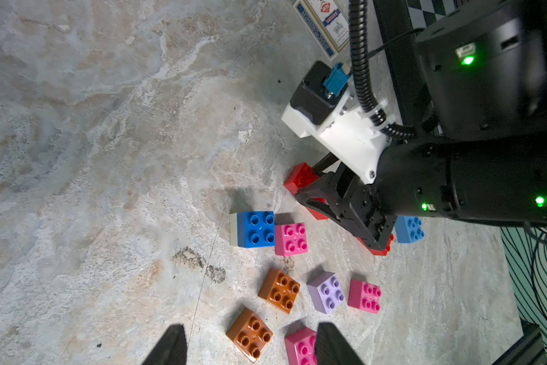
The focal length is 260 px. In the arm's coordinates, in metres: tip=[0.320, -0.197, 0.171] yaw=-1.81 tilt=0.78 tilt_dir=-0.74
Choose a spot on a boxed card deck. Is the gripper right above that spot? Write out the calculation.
Boxed card deck: pixel (324, 17)
Going straight down, the gripper lands at: (173, 280)
Offset right in the image ≈ 0.189 m
Offset up in the image ≈ 0.330 m
Image right, in the arm's axes = (cos(yaw), sin(yaw)) = (cos(-1.81), sin(-1.81)) = (-0.237, -0.972)
Image up, in the arm's axes = (-sin(yaw), cos(yaw)) = (0.972, -0.237)
Move = offset right × image right + offset up × image up = 0.189 × (-0.237, -0.972) + 0.330 × (0.972, -0.237) = (0.276, -0.262) m
New position = tip + move = (0.320, -0.197) + (0.276, -0.262) = (0.596, -0.459) m
Distance to move = √(0.276² + (-0.262)²) = 0.381 m
Lined up (within 0.02 m)? 0.381 ≥ 0.02, so no
